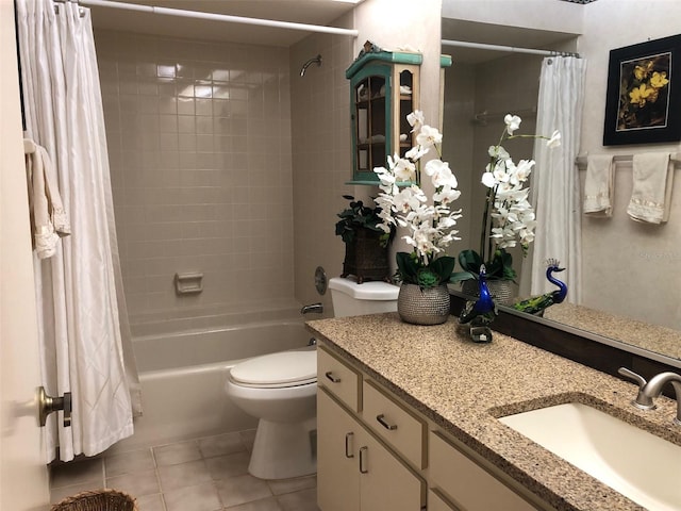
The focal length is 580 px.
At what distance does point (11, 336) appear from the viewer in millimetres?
764

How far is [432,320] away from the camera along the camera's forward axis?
1.96 m

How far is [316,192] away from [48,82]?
157 cm

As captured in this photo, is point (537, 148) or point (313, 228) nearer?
point (537, 148)

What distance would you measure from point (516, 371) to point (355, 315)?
83 centimetres

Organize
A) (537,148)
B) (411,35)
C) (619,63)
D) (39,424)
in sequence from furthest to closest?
1. (411,35)
2. (537,148)
3. (619,63)
4. (39,424)

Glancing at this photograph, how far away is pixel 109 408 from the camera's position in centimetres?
245

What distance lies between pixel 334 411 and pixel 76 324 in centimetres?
114

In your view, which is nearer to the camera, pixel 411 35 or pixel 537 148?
pixel 537 148

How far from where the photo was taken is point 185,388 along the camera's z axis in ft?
9.40

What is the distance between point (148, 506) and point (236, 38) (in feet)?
8.35

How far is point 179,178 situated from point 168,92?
508 millimetres

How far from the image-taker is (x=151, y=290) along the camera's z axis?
352 centimetres

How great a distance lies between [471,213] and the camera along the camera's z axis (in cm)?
205

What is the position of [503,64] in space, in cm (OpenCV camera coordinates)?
(53, -62, 188)

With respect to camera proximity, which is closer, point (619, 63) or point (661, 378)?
point (661, 378)

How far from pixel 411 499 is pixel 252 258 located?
2.51 m

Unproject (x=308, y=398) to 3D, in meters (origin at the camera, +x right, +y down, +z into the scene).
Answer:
(-0.14, 0.61, 2.46)

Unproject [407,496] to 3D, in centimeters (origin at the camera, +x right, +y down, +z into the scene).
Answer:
(17, 60, 145)

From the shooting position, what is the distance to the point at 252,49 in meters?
3.60

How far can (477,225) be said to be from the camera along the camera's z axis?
6.68 ft

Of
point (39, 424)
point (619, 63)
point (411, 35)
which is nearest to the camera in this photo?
point (39, 424)

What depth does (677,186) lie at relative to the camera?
4.38ft
